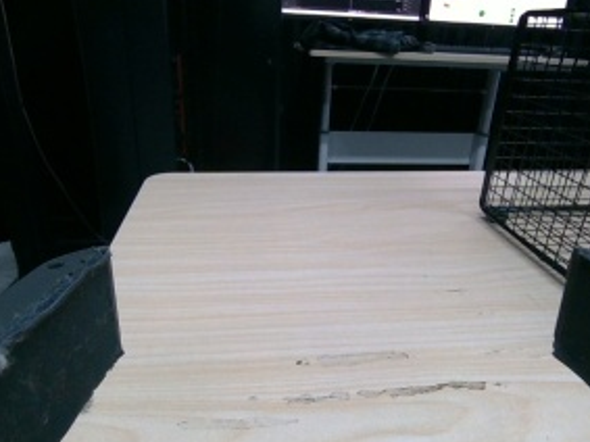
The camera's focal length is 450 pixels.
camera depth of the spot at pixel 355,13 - 2039 millimetres
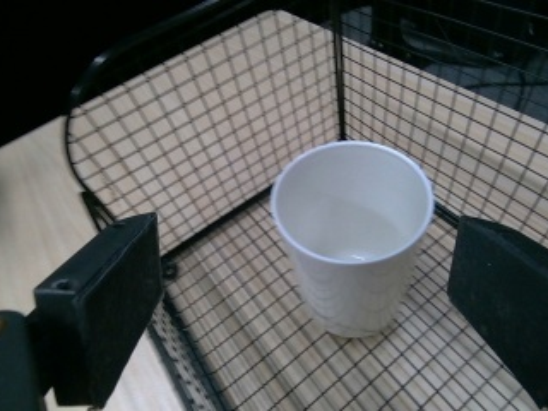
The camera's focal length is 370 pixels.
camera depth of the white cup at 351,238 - 255 millimetres
